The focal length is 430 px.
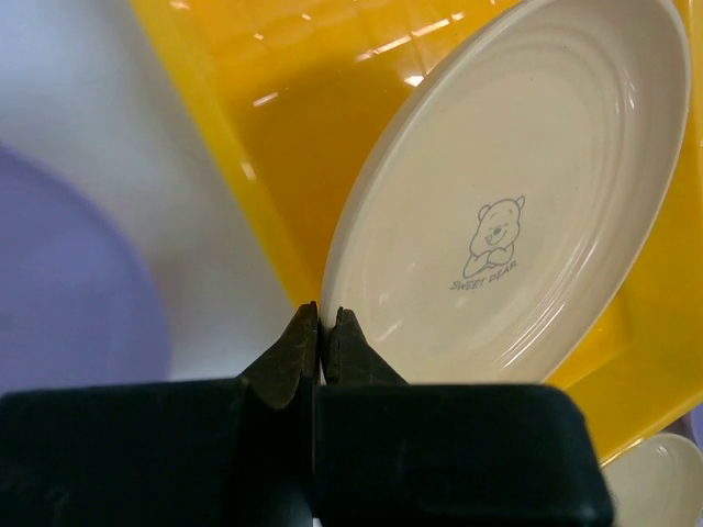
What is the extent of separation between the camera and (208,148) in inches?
8.62

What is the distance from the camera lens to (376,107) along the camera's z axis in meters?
0.238

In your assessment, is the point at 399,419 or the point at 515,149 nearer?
the point at 399,419

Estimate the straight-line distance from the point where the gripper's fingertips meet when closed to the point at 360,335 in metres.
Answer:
0.036

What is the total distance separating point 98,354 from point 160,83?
144 millimetres

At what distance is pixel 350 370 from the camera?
8.8 centimetres

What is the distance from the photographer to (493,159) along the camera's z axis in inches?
6.12

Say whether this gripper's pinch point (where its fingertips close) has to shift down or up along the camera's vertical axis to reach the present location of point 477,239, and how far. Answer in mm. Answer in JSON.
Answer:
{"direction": "up", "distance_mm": 28}

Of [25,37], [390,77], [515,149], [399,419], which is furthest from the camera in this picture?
[390,77]

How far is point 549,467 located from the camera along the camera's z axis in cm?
3.1

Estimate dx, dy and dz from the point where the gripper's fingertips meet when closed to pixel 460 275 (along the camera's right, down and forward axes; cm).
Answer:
(5.0, -1.4, 2.8)

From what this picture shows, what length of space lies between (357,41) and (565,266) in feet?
0.518

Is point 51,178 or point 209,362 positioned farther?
point 209,362

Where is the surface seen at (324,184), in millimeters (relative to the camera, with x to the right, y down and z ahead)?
(-17, -44, 241)

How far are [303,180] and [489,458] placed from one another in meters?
0.217

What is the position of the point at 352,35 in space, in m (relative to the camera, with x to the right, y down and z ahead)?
(-0.002, -0.120, 0.224)

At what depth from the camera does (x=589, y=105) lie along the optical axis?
16.7 centimetres

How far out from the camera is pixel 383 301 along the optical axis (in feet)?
0.508

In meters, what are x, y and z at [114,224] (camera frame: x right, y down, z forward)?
(-0.121, -0.020, 0.215)

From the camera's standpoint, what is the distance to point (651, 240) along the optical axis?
0.294m

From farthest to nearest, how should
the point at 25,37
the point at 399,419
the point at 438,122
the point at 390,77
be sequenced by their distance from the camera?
the point at 390,77
the point at 25,37
the point at 438,122
the point at 399,419

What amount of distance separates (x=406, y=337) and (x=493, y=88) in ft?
0.315

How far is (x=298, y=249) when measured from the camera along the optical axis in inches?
9.66

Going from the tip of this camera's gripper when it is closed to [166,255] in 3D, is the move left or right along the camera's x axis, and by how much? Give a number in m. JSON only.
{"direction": "left", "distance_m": 0.093}

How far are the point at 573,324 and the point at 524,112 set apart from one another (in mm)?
127

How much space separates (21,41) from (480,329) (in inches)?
9.51
